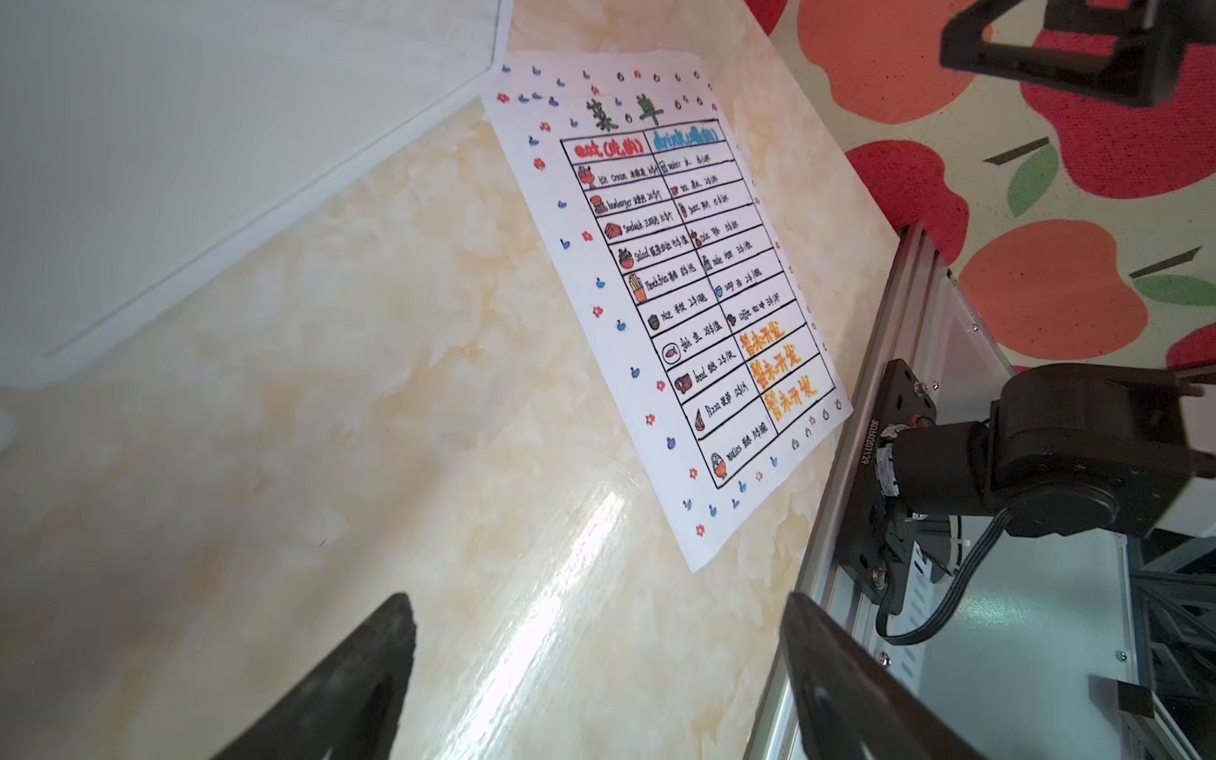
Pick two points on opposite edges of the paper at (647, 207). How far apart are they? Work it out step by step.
Real size ≈ 29.7 cm
Edges: (579, 54), (772, 490)
Apparent size = √((772 - 579)² + (490 - 54)²) = 477 px
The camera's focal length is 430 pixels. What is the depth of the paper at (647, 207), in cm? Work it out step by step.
Depth = focal length × real size / apparent size = 430 × 29.7 / 477 = 26.8 cm
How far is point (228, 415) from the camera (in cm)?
15.1
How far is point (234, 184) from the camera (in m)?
0.143
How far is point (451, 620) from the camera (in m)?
0.173
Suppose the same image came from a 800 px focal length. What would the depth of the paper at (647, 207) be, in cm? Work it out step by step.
Depth = focal length × real size / apparent size = 800 × 29.7 / 477 = 49.8 cm
